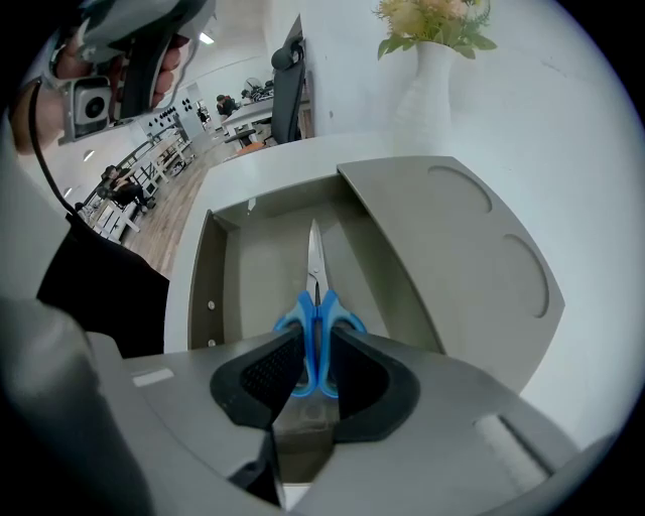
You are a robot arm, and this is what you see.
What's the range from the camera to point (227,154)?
The range from the camera to point (227,154) is 89.6 inches.
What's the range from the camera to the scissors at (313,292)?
The range from the camera to the scissors at (313,292) is 5.1 inches.
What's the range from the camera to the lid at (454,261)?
The range from the camera to the lid at (454,261) is 3.3 inches.
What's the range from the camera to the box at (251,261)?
The range from the camera to the box at (251,261) is 6.0 inches.
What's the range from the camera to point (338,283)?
The range from the camera to point (338,283) is 5.3 inches.
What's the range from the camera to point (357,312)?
The range from the camera to point (357,312) is 4.8 inches.
